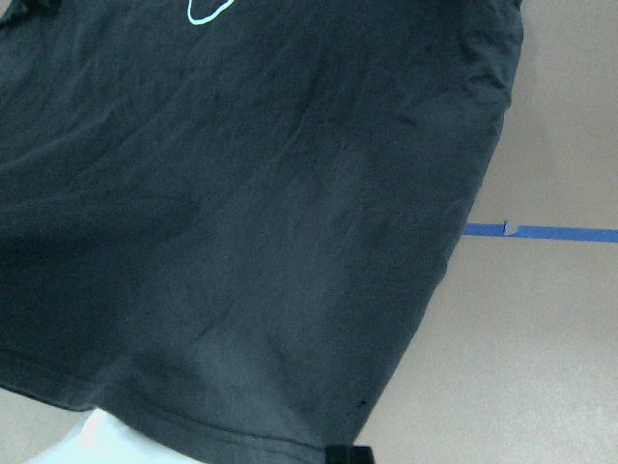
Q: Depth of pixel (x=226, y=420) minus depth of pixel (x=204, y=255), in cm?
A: -6.4
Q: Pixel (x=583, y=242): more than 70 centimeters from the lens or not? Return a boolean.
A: False
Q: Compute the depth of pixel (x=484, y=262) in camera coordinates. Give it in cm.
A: 36.9
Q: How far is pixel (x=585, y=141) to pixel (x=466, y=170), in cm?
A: 9.0
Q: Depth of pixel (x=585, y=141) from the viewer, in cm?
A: 34.2
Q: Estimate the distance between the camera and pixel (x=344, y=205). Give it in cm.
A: 37.0
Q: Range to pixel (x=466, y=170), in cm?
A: 35.5
